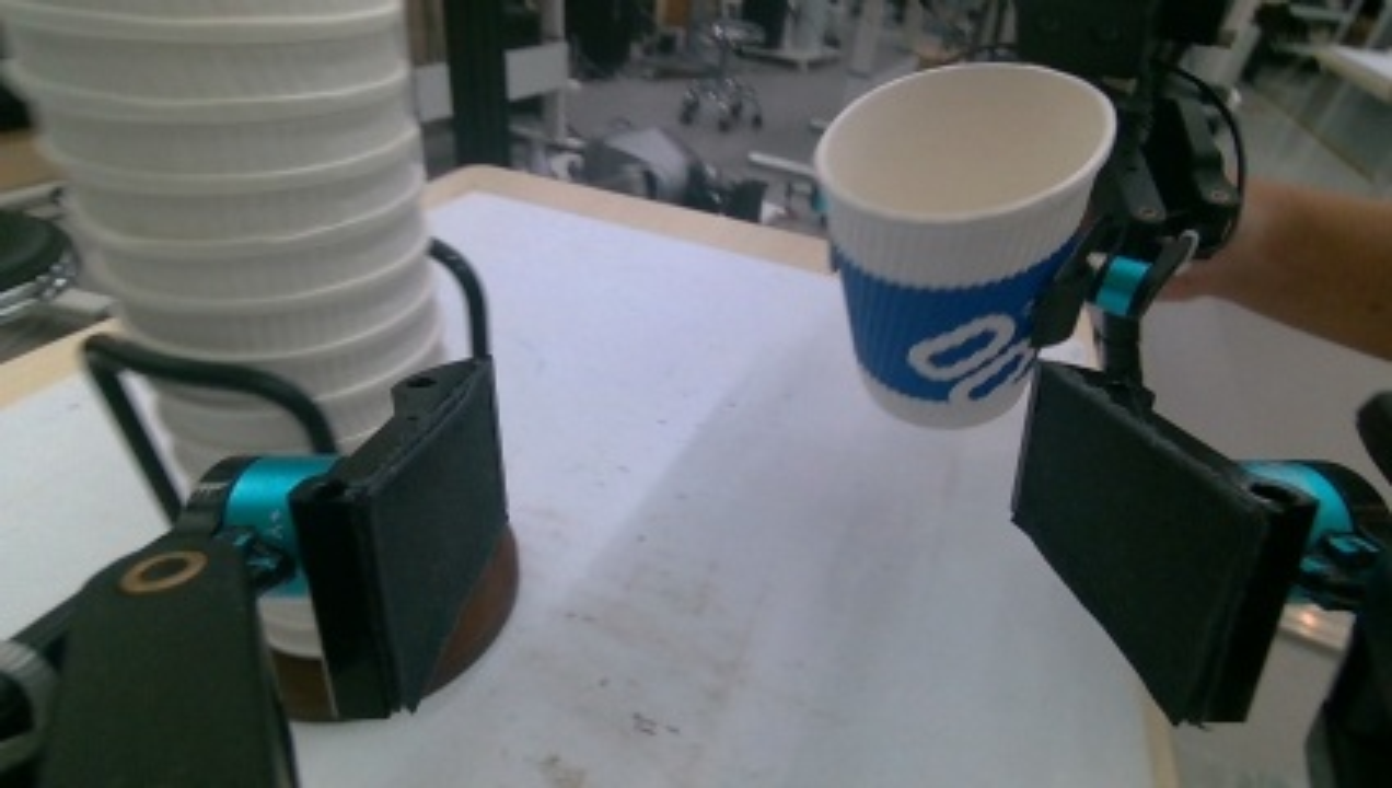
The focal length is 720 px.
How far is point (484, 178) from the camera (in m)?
0.65
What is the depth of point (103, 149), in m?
0.14
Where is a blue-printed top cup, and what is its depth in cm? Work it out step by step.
Location: (963, 152)
Edges: (874, 398), (993, 64)
Span in the image = √((993 - 874)² + (398 - 64)²) = 355 px
Real span ≈ 10.4 cm
Depth = focal length × real span / span in the image = 720 × 10.4 / 355 = 21.1 cm
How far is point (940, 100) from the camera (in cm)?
20.8
